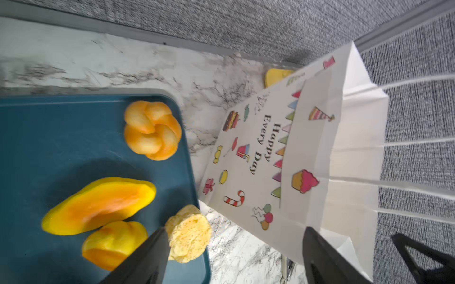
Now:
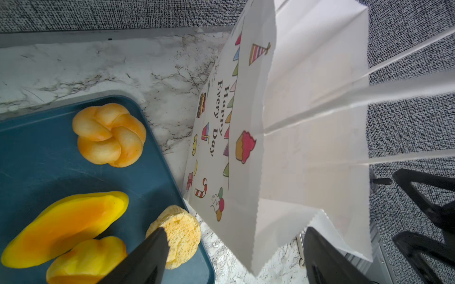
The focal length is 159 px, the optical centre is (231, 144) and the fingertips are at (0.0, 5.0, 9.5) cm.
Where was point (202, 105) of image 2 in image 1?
[232, 121]
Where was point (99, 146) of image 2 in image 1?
[145, 138]
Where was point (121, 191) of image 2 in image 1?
[151, 182]
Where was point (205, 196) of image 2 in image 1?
[241, 205]
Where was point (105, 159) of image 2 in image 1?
[147, 151]
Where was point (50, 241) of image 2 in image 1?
[90, 215]
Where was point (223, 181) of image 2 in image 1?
[272, 199]
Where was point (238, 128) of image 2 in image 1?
[295, 164]
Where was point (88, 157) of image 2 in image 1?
[133, 145]
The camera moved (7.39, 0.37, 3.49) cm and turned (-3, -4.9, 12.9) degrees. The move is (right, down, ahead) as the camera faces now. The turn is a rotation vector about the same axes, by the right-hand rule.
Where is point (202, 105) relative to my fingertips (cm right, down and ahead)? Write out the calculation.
Same point in image 1: (232, 121)
Lens distortion: small
Corrected for the turn = (232, 121) rotated by (3, 4.9, -12.9) degrees = (239, 111)
Shift in x = 239 − 202 = 37 px
Pixels from centre = 239 − 231 = 8 px
Depth = (focal length × move right − pixels from centre × move ahead) ÷ shift = (159 × 7.39 − 8 × 3.49) ÷ 37 = (1175.01 − 27.92) ÷ 37 = 1147.09 ÷ 37 = 31.0 cm
Right of the camera ≈ -5.6 cm
Down from the camera ≈ -7.1 cm
Offset = (right, down, depth) − fingertips = (-5.6, -7.1, 31.0) − (0.0, 5.0, 9.5) = (-5.6, -12.1, 21.5) cm
Is that point where the fingertips would close? no
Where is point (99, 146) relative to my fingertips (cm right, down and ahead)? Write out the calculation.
Same point in image 1: (145, 138)
Lens distortion: small
Corrected for the turn = (145, 138) rotated by (3, 4.9, -12.9) degrees = (162, 147)
Shift in x = 162 − 99 = 63 px
Pixels from centre = 162 − 231 = -69 px
Depth = (focal length × move right − pixels from centre × move ahead) ÷ shift = (159 × 7.39 − (-69) × 3.49) ÷ 63 = (1175.01 − (-240.81)) ÷ 63 = 1415.82 ÷ 63 = 22.5 cm
Right of the camera = (x − centre x) × depth ÷ focal length = (99 − 231) × 22.5 ÷ 159 = -18.7 cm
Down from the camera = (y − centre y) × depth ÷ focal length = (146 − 144) × 22.5 ÷ 159 = 0.3 cm
Offset = (right, down, depth) − fingertips = (-18.7, 0.3, 22.5) − (0.0, 5.0, 9.5) = (-18.7, -4.7, 13.0) cm
Is that point where the fingertips would close? no
